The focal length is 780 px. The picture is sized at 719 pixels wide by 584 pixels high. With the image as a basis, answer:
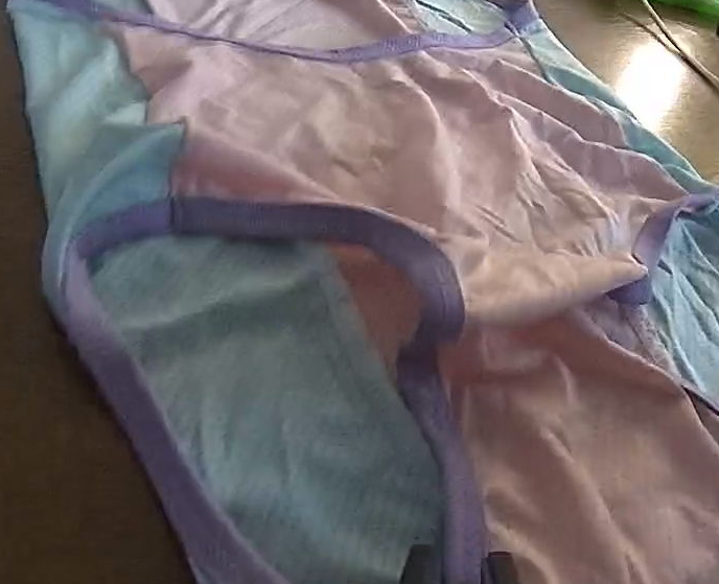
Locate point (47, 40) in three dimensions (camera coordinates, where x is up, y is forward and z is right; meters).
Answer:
(0.111, 0.309, -0.137)

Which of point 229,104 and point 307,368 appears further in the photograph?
point 229,104

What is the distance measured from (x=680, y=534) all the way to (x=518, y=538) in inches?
1.94

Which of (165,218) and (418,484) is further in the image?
(165,218)

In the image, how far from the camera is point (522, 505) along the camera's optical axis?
187mm

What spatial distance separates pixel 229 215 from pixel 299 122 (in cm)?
7.7

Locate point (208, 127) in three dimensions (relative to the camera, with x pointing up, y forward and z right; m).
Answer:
(0.058, 0.271, -0.054)

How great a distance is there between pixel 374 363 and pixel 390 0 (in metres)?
0.287

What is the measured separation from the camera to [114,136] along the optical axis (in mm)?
244

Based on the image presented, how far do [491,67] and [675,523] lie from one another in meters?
0.251

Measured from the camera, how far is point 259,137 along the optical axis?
0.919 feet

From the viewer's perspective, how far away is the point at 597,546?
0.177 m

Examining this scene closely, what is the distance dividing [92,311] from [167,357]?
2.3 centimetres

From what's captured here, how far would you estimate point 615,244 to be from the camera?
0.920 feet

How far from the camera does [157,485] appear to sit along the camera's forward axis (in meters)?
0.171

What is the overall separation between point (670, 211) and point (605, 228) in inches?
1.51

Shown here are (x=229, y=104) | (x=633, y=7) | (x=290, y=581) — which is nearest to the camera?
(x=290, y=581)

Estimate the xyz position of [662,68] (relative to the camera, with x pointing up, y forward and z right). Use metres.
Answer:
(0.151, 0.470, 0.192)

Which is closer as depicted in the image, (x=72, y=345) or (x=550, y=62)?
(x=72, y=345)

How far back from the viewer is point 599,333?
0.757ft

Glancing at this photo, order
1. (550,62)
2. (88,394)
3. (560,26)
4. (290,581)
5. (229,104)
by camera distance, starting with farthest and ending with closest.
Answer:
(560,26) → (550,62) → (229,104) → (88,394) → (290,581)

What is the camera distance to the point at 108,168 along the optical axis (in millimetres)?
231

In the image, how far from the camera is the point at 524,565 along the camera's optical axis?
0.173m
